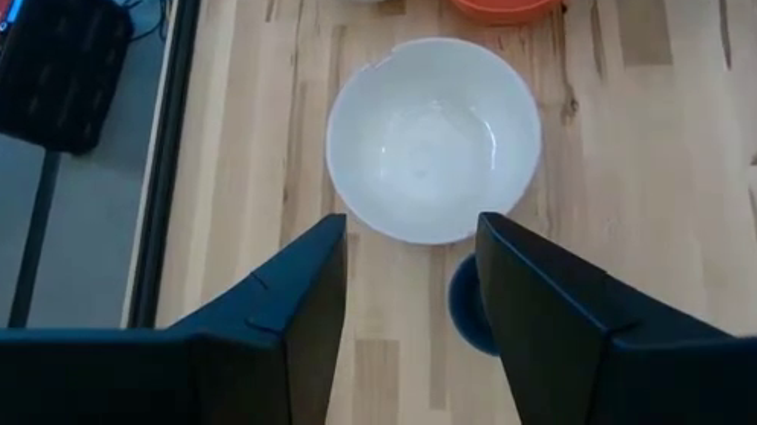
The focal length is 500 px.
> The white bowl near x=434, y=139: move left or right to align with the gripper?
left
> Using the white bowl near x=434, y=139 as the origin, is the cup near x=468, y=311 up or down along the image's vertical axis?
down
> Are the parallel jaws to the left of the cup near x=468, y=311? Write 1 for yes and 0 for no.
1
